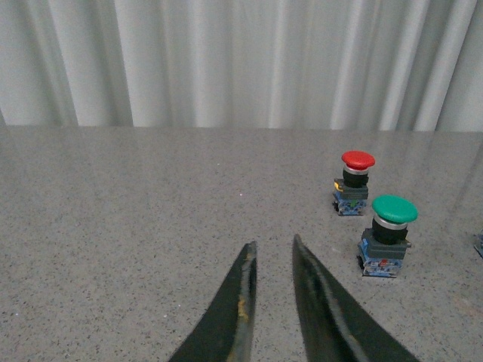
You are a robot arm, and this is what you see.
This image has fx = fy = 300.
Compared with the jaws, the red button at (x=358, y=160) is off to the right.
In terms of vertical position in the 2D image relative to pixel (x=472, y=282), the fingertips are further up.
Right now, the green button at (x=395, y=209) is 20.8 cm from the gripper tips.
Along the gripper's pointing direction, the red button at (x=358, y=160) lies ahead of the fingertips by 24.1 cm.
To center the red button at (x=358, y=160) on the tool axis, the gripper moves 12.7 cm right and 8.3 cm down.
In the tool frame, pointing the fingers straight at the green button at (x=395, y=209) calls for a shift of 12.7 cm right and 8.5 cm down.
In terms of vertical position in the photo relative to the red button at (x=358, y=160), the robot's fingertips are further down.
